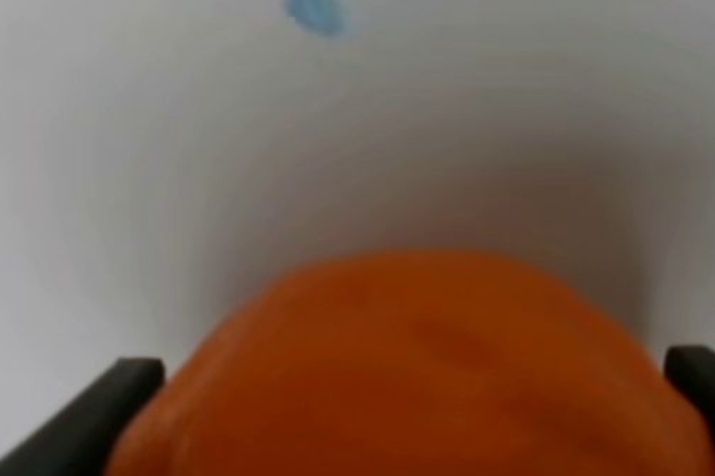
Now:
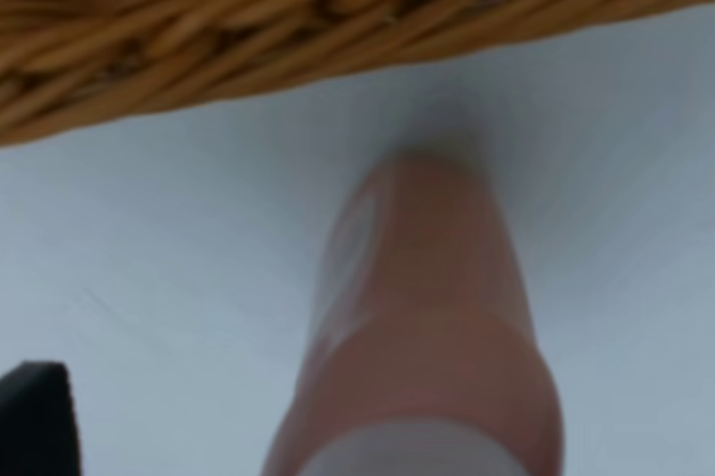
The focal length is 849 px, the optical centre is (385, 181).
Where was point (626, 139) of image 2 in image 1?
out of view
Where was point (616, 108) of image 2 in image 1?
out of view
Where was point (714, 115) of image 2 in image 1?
out of view
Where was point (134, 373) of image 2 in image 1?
out of view
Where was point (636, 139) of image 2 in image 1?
out of view
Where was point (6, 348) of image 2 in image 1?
out of view
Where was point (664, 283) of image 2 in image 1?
out of view
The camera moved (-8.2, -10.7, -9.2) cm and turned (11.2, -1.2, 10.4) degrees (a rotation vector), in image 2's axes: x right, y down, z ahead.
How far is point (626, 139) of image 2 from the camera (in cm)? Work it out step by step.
Match in image 1: out of view, so can't triangulate
Depth ≈ 19.1 cm
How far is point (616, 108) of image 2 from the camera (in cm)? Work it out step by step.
Match in image 1: out of view, so can't triangulate
Depth ≈ 18.9 cm
